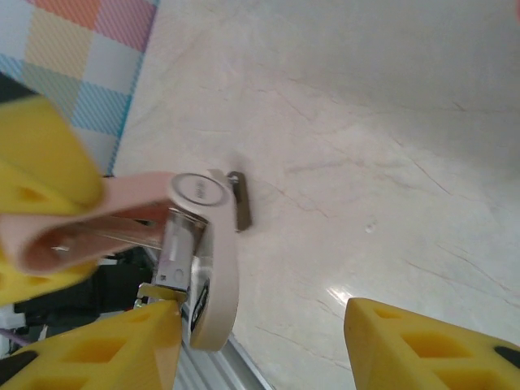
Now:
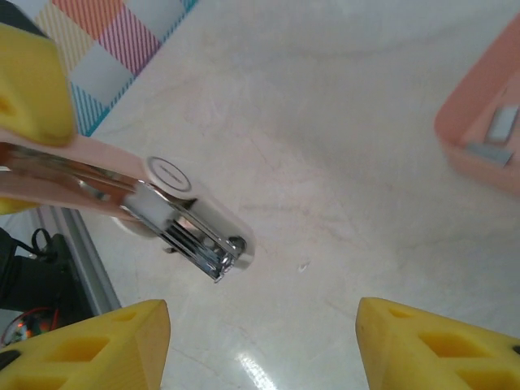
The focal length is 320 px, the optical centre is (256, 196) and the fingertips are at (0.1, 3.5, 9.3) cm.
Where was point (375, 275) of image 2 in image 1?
[460, 224]
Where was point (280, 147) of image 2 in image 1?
[311, 92]
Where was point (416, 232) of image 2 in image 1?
[507, 162]
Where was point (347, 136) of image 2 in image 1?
[390, 58]
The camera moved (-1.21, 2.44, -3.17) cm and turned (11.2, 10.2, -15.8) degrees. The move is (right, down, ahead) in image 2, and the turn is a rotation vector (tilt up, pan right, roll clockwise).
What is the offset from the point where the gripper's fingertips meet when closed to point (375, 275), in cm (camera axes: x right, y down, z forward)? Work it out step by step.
Match in image 1: (460, 224)
Lens distortion: small
Corrected for the turn = (460, 224) rotated by (-11.2, -10.2, 15.8) degrees = (373, 329)
Parallax in y = 329 − 275 = 54 px
Pixels from centre = 329 − 196 = 133 px
Depth = (focal length × move down − pixels from centre × move ahead) ÷ parallax = (320 × 2.44 − 133 × (-3.17)) ÷ 54 = (780.8 − (-421.61)) ÷ 54 = 1202.41 ÷ 54 = 22.3 cm
Right of the camera = (x − centre x) × depth ÷ focal length = (375 − 256) × 22.3 ÷ 320 = 8.3 cm
Down from the camera = (y − centre y) × depth ÷ focal length = (275 − 196) × 22.3 ÷ 320 = 5.5 cm
Offset = (right, down, depth) − fingertips = (8.3, 5.5, 22.3) − (0.1, 3.5, 9.3) = (8.2, 2.0, 13.0) cm
Between the fingers? no
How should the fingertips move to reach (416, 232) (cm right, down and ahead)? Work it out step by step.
Match in image 1: (507, 162)
Lens distortion: small
Corrected for the turn = (507, 162) rotated by (-11.2, -10.2, 15.8) degrees = (421, 280)
Parallax in y = 280 − 232 = 48 px
Pixels from centre = 280 − 196 = 84 px
Depth = (focal length × move down − pixels from centre × move ahead) ÷ parallax = (320 × 2.44 − 84 × (-3.17)) ÷ 48 = (780.8 − (-266.28)) ÷ 48 = 1047.08 ÷ 48 = 21.8 cm
Right of the camera = (x − centre x) × depth ÷ focal length = (416 − 256) × 21.8 ÷ 320 = 10.9 cm
Down from the camera = (y − centre y) × depth ÷ focal length = (232 − 196) × 21.8 ÷ 320 = 2.5 cm
Offset = (right, down, depth) − fingertips = (10.9, 2.5, 21.8) − (0.1, 3.5, 9.3) = (10.8, -1.0, 12.5) cm
Between the fingers? no
